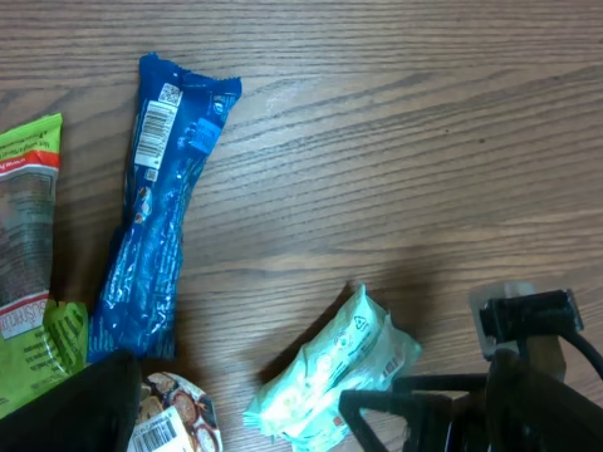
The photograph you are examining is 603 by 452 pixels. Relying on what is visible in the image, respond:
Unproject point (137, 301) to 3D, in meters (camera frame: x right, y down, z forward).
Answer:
(-0.097, 0.045, 0.242)

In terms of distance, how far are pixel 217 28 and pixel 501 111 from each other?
222mm

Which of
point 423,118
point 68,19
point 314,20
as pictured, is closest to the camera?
point 68,19

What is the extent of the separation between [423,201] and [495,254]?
8.3cm

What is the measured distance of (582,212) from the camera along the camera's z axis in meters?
0.35

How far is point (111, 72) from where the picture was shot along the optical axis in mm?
250

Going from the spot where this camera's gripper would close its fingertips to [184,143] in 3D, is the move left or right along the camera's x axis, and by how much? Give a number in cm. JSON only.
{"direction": "left", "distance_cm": 6.6}

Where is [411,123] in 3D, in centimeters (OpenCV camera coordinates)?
(8.1, -7.6, 30.2)

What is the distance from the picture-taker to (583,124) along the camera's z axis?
33.9 cm

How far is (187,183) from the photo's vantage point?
0.24 m

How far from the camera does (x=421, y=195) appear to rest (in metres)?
0.31

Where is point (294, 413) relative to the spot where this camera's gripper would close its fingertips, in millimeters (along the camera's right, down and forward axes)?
(-5, 91, 176)

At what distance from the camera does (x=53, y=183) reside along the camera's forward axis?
8.81 inches

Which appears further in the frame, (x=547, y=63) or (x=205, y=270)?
(x=547, y=63)

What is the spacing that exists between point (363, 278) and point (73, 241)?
20.1cm

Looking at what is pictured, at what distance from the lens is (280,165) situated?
283 mm

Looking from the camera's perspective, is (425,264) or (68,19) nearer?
(68,19)

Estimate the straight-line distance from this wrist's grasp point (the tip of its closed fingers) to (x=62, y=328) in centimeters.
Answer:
16.7

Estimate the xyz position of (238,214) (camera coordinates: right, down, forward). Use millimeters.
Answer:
(-43, -8, 281)

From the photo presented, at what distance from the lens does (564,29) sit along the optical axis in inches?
12.65

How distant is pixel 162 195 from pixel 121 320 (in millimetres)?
80

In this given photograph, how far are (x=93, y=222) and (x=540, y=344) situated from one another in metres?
0.27

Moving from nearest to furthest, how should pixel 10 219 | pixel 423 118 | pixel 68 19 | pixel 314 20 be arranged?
pixel 10 219 < pixel 68 19 < pixel 314 20 < pixel 423 118

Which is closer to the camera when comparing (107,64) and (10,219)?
(10,219)

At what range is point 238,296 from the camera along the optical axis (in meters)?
0.29

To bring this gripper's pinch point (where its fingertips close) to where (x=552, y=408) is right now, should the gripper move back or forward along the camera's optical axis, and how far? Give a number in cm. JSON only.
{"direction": "back", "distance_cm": 2.9}

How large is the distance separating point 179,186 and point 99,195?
2.44 inches
